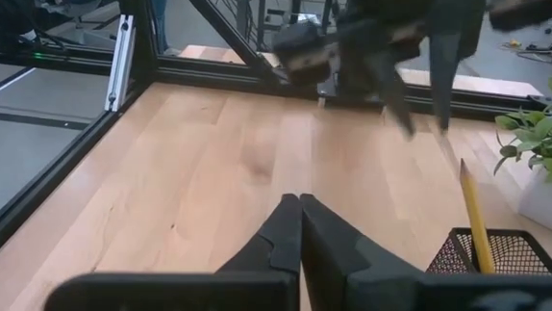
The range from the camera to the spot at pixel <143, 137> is sixteen inches.
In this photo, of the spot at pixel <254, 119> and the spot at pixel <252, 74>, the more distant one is the spot at pixel <252, 74>.
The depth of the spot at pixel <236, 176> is fifteen inches.
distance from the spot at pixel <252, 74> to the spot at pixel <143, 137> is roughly nine inches
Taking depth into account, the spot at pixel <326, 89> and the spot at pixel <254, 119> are five inches apart.
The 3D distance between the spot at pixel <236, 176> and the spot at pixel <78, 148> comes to eight inches.
